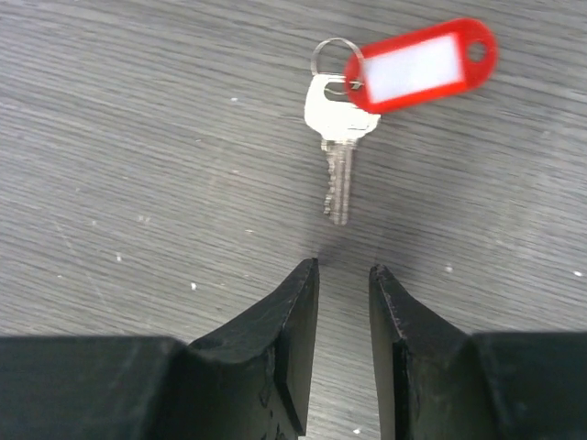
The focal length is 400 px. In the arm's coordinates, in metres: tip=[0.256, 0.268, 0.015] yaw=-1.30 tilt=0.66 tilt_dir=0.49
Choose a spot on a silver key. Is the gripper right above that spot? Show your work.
Silver key: pixel (337, 137)
Spot straight below the gripper: (343, 269)
Gap right in the image ≈ -0.002 m
Gap up in the image ≈ 0.050 m
Image right, in the arm's axes = (cos(yaw), sin(yaw)) = (cos(-1.30), sin(-1.30)) = (0.267, -0.964)
Image up, in the arm's axes = (-sin(yaw), cos(yaw)) = (0.964, 0.267)
Move = gap right × image right + gap up × image up = -0.002 × (0.267, -0.964) + 0.050 × (0.964, 0.267) = (0.048, 0.015) m
New position = tip + move = (0.256, 0.268) + (0.048, 0.015) = (0.304, 0.283) m
Distance to move = √(0.048² + 0.015²) = 0.050 m
Lined up (within 0.02 m)? 0.050 ≥ 0.02, so no
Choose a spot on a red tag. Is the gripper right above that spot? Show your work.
Red tag: pixel (419, 64)
Spot straight below the gripper: (343, 269)
Gap right in the image ≈ 0.025 m
Gap up in the image ≈ 0.073 m
Image right, in the arm's axes = (cos(yaw), sin(yaw)) = (cos(-1.30), sin(-1.30)) = (0.267, -0.964)
Image up, in the arm's axes = (-sin(yaw), cos(yaw)) = (0.964, 0.267)
Move = gap right × image right + gap up × image up = 0.025 × (0.267, -0.964) + 0.073 × (0.964, 0.267) = (0.077, -0.005) m
New position = tip + move = (0.256, 0.268) + (0.077, -0.005) = (0.333, 0.263) m
Distance to move = √(0.077² + (-0.005)²) = 0.077 m
Lined up (within 0.02 m)? 0.077 ≥ 0.02, so no
